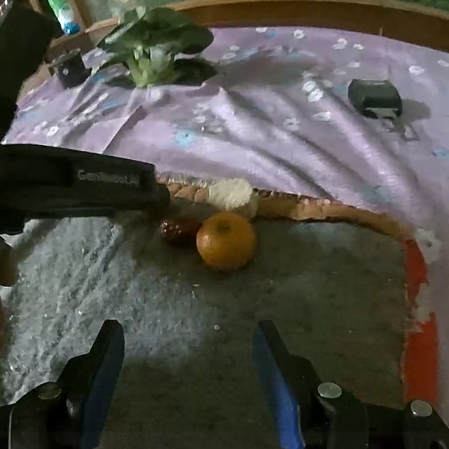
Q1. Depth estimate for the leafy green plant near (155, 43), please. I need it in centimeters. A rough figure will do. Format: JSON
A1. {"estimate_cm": 33}

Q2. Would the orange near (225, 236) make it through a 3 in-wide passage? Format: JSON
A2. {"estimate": true}

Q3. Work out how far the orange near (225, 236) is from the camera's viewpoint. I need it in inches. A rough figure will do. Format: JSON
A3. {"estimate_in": 7}

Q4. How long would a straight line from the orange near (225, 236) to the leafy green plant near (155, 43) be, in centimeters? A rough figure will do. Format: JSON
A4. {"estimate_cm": 30}

